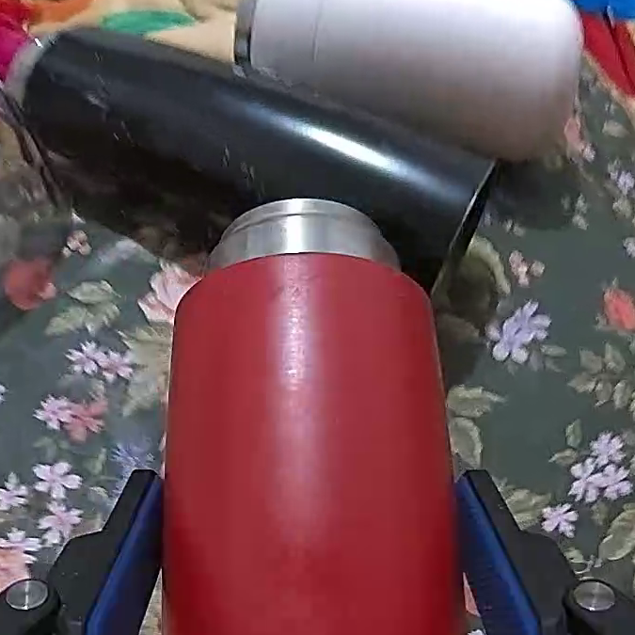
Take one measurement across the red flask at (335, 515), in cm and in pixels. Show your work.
Real size ≈ 5.5 cm
Edges: (165, 519), (455, 513)
Size in pixels = √((455 - 165)² + (519 - 513)²) = 290 px
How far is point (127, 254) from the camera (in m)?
0.23
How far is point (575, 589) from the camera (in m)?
0.07
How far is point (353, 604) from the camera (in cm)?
8.6
